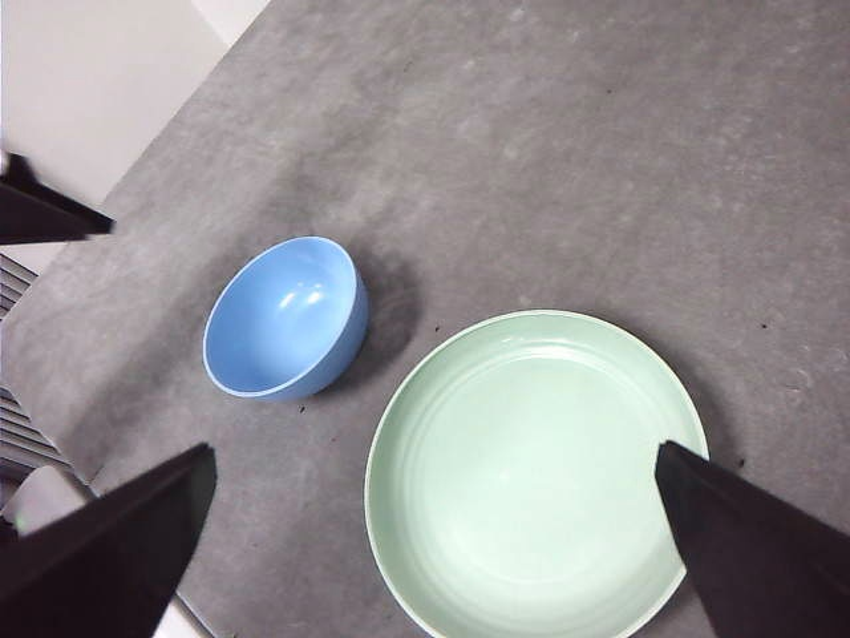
Q1. Wrist camera view: which way, up or down, to aim the gripper at the plate at (x=518, y=521)?
A1. down

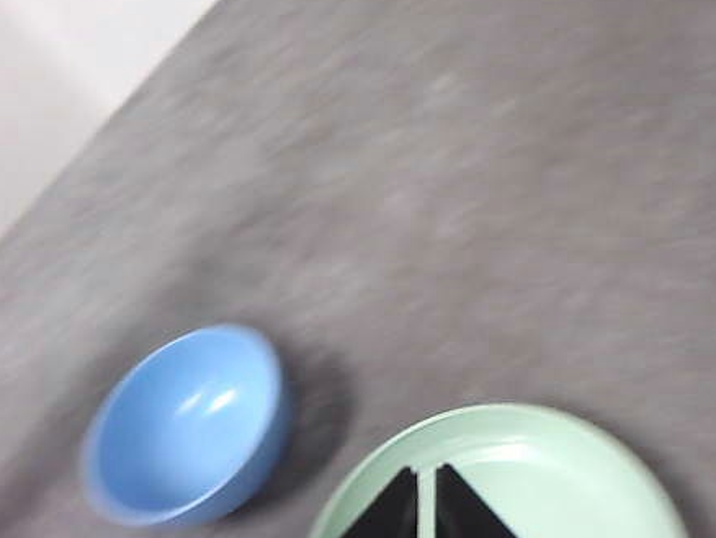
Q2. Wrist camera view: which way, up or down, to aim the gripper at the plate at (x=582, y=502)?
A2. down

